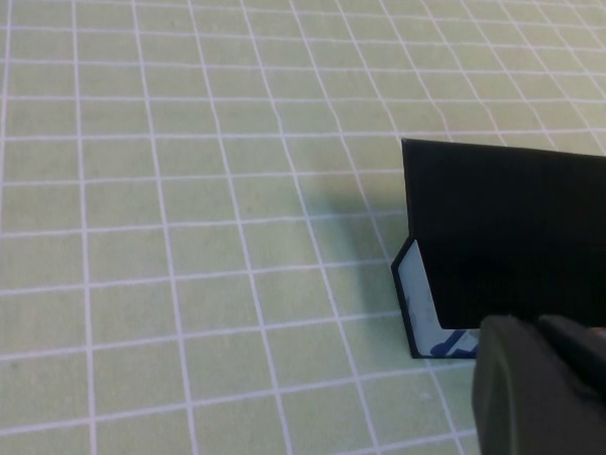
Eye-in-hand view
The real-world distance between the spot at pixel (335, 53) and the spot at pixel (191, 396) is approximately 33.3 centimetres.
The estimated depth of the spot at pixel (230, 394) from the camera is 32.8 centimetres.
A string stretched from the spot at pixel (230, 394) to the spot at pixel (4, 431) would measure 11.1 centimetres.
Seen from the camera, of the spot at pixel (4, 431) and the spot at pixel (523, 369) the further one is the spot at pixel (4, 431).
